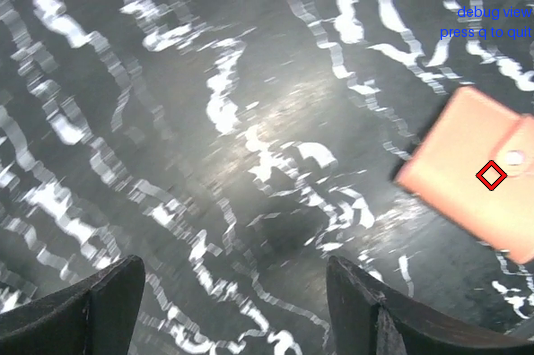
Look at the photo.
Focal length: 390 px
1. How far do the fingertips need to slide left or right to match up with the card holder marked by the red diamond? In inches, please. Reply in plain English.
That's 6.6 inches right.
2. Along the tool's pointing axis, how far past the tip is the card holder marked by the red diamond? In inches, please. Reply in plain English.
4.0 inches from the fingertips.
